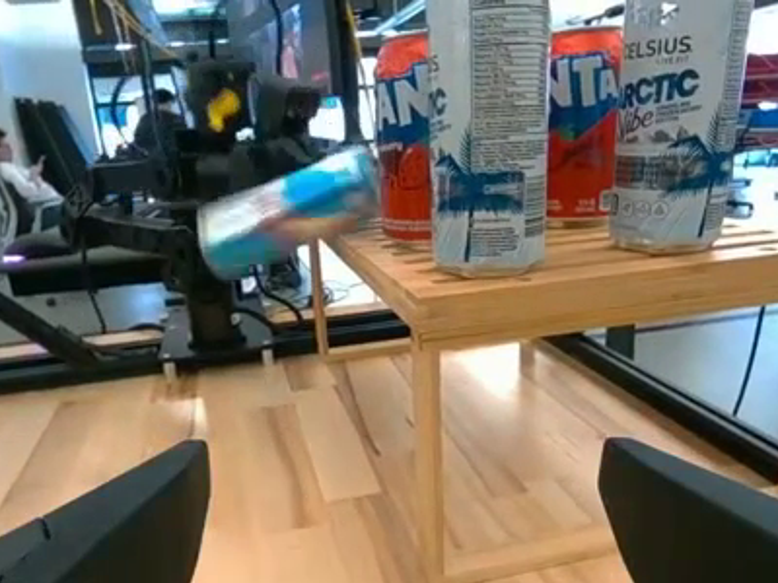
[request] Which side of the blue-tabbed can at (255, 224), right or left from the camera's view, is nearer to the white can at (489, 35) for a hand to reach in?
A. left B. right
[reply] B
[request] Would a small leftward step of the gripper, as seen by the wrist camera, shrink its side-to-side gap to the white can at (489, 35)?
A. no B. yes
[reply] A
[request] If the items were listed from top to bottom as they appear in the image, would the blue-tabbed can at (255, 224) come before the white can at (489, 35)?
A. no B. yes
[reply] A
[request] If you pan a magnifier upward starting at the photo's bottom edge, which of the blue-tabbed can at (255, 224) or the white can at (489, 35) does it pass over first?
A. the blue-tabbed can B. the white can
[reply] A
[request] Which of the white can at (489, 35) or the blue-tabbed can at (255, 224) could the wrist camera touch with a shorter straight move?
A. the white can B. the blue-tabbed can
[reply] A
